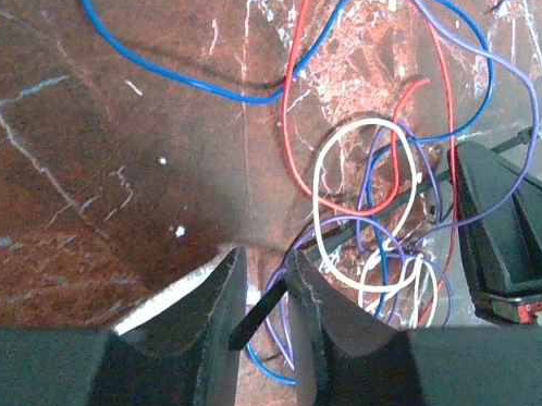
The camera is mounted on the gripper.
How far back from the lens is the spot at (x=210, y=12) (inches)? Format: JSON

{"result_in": 5.3}

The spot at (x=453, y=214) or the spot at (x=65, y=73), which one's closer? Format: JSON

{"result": "spot at (x=65, y=73)"}

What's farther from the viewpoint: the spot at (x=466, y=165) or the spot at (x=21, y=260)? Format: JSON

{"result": "spot at (x=466, y=165)"}

